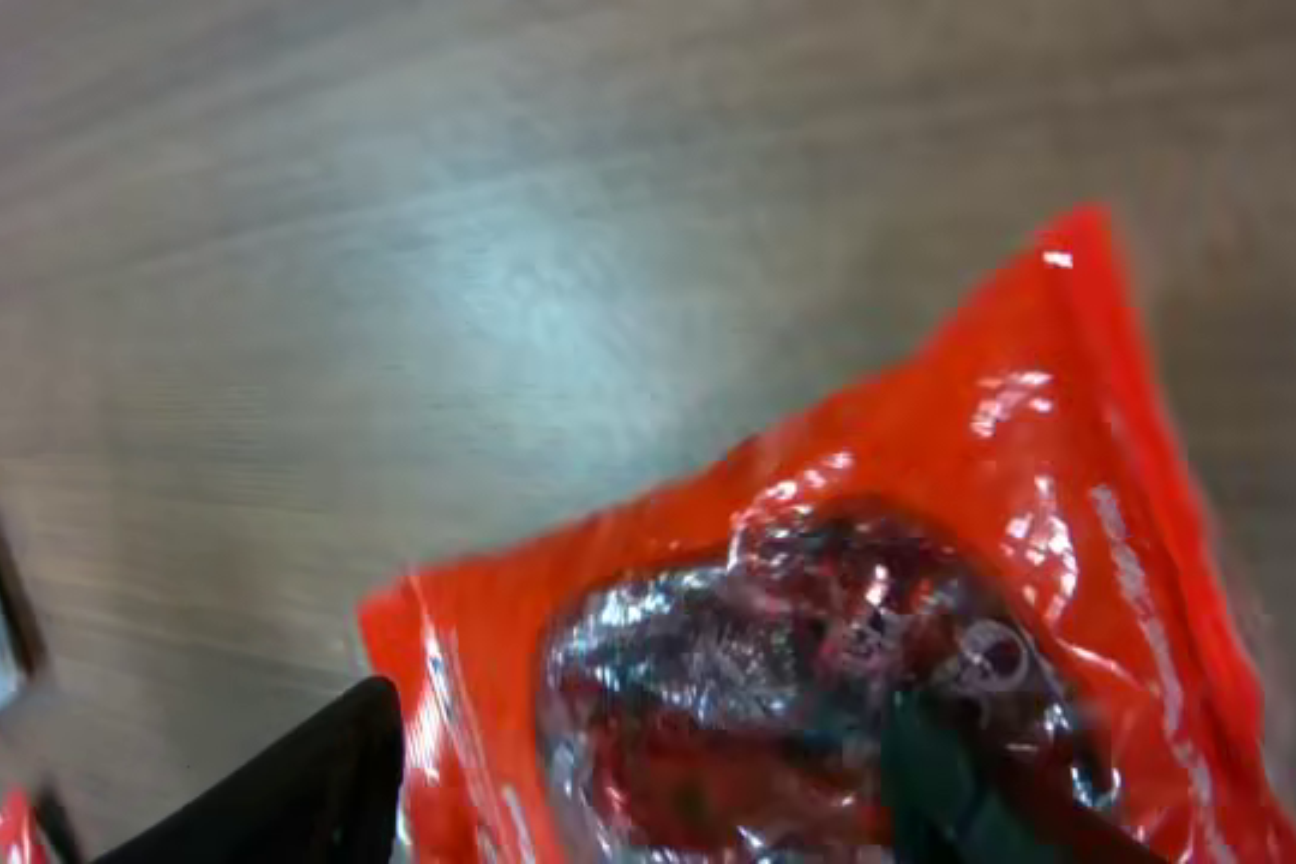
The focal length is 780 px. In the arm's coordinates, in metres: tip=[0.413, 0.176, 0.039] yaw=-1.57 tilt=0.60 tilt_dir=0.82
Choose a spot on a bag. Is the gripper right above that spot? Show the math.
Bag: at (843, 601)
Where the gripper would land: (724, 654)
Offset right in the picture ~ 0.018 m
Offset up in the picture ~ 0.010 m
Picture right, in the arm's axes = (cos(yaw), sin(yaw)) = (cos(-1.57), sin(-1.57)) = (0.001, -1.000)
Picture up, in the arm's axes = (-sin(yaw), cos(yaw)) = (1.000, 0.001)
Move = offset right * picture right + offset up * picture up = 0.018 * (0.001, -1.000) + 0.010 * (1.000, 0.001) = (0.010, -0.018) m
Goal = tip + move = (0.413, 0.176) + (0.010, -0.018) = (0.423, 0.158) m
Length of the move = sqrt(0.010**2 + (-0.018)**2) = 0.021 m
Lined up (within 0.02 m)? 0.021 >= 0.02, so no
